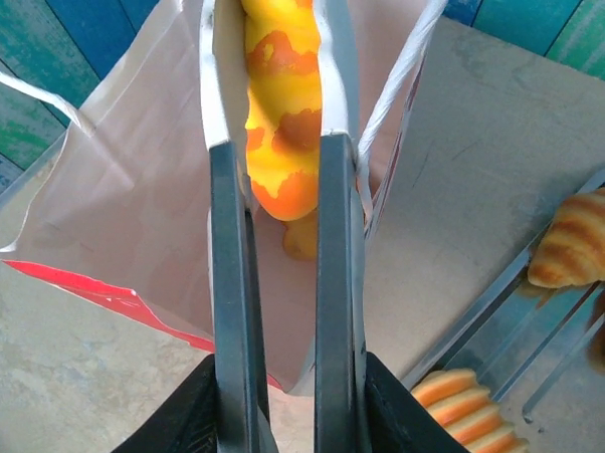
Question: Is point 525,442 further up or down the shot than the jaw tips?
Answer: down

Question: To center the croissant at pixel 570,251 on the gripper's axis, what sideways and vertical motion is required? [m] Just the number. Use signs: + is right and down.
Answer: [0.241, 0.091]

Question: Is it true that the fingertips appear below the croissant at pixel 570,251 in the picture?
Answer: yes

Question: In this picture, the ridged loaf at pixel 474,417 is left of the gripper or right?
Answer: right

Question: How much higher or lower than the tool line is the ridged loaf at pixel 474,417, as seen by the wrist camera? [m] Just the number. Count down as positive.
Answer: 0.179

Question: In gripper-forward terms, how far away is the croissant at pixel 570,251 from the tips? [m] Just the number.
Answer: 0.224

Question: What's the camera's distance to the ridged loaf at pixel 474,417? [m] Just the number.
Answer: 0.290

